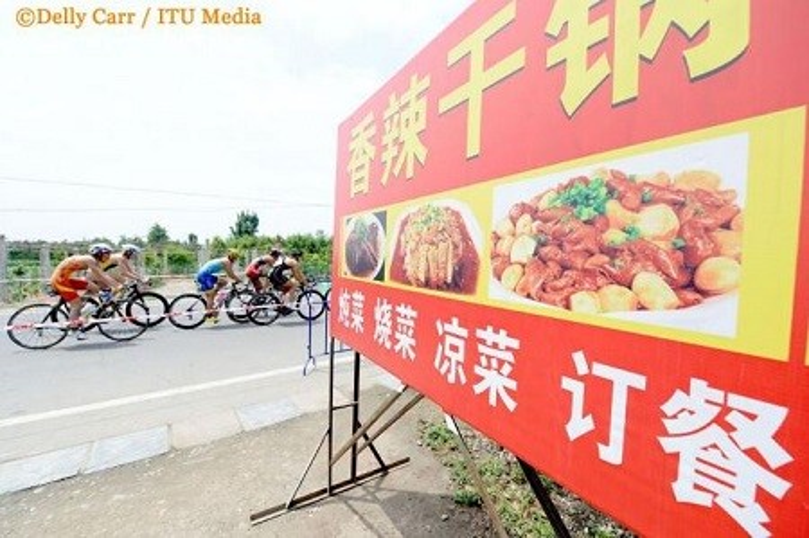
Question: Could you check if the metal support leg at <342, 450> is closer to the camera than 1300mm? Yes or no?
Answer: no

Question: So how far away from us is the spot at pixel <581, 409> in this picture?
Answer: 43.5in from the camera.

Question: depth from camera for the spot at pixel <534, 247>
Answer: Estimated at 47.5in.

